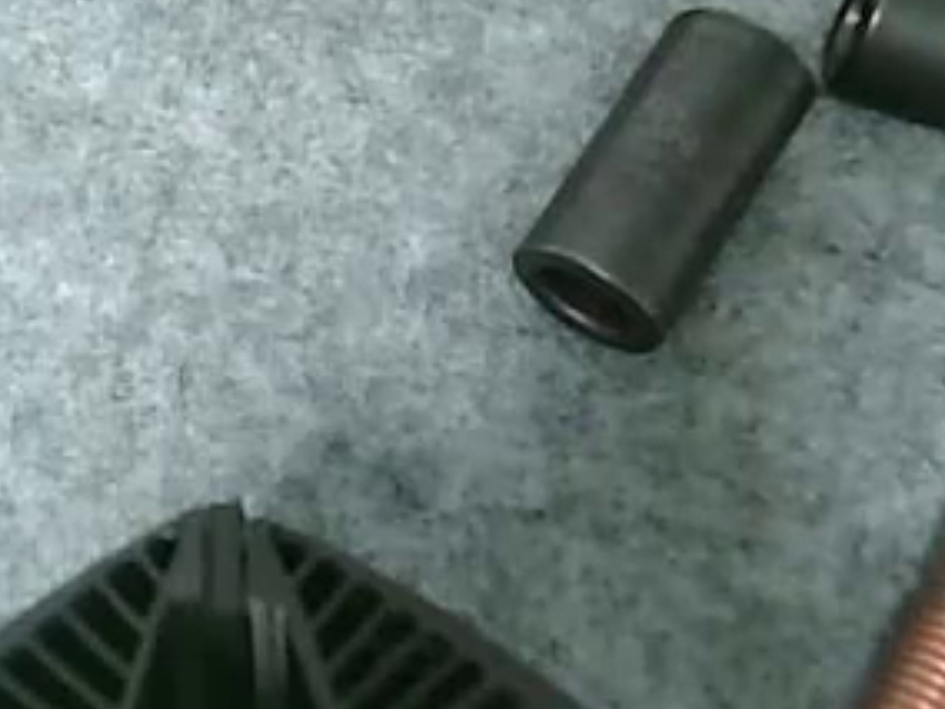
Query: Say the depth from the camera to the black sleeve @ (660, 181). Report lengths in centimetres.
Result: 15.4 centimetres.
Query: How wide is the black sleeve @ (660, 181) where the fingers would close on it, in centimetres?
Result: 1.8 centimetres.
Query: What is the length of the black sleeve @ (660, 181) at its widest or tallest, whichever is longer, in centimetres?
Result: 3.7 centimetres.
